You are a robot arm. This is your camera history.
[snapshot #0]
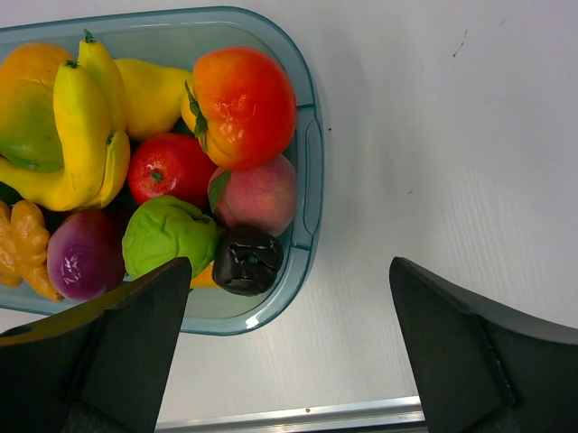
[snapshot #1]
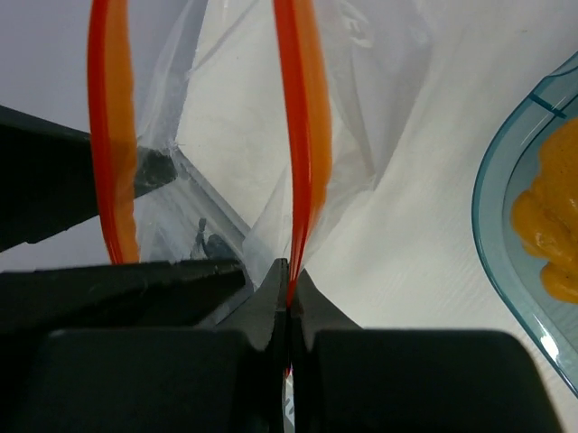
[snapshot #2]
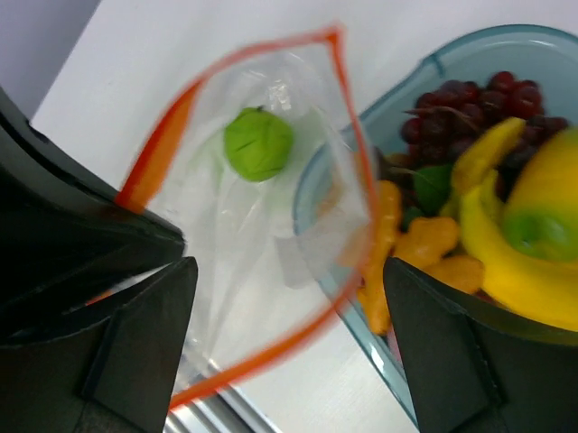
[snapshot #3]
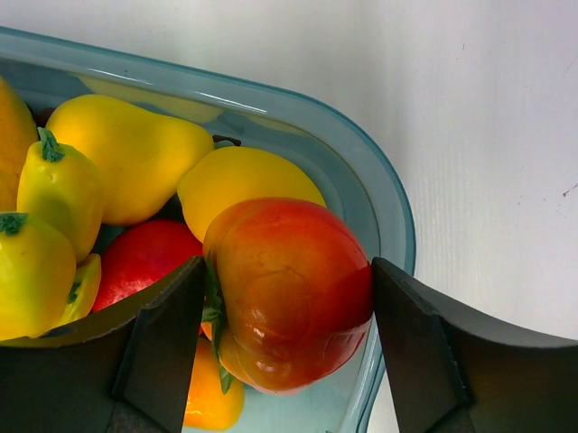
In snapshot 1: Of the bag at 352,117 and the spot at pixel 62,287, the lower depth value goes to the spot at pixel 62,287.
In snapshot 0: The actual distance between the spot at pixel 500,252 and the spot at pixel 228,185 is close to 237 mm.
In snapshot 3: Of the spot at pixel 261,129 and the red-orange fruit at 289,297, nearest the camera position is the red-orange fruit at 289,297.
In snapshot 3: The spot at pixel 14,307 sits 116 mm from the camera.
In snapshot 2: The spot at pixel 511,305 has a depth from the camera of 224 mm.
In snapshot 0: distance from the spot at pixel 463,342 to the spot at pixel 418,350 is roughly 35 mm
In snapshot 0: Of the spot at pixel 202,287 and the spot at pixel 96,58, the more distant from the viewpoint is the spot at pixel 202,287.
